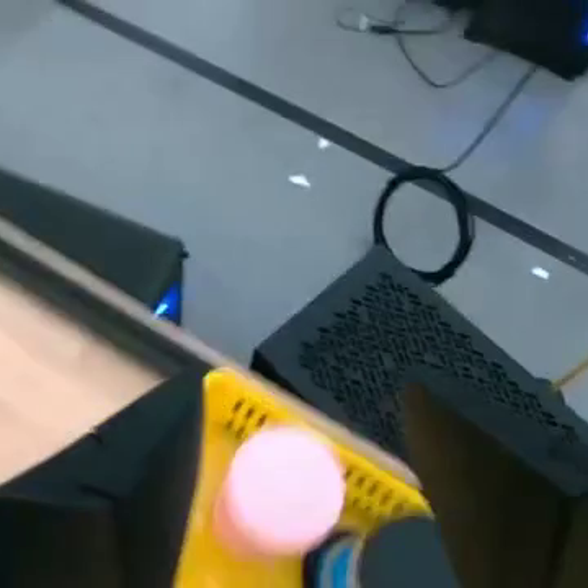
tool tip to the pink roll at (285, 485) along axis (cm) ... 5.9
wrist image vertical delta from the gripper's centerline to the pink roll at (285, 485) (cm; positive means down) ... 7.3
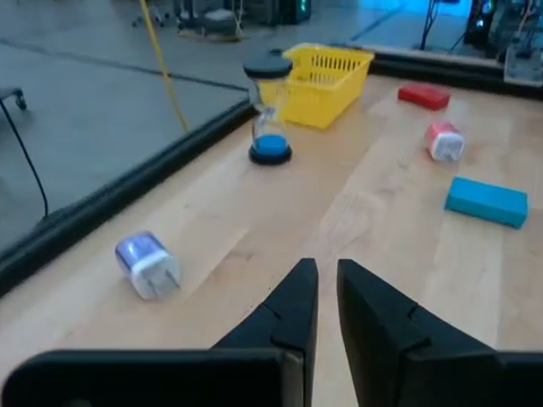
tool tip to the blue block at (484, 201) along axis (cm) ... 19.1
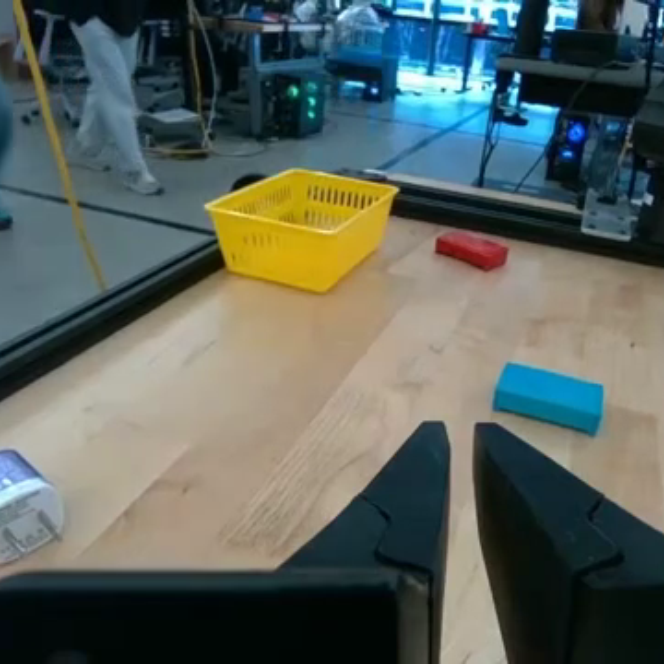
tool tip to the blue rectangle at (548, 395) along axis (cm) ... 22.0
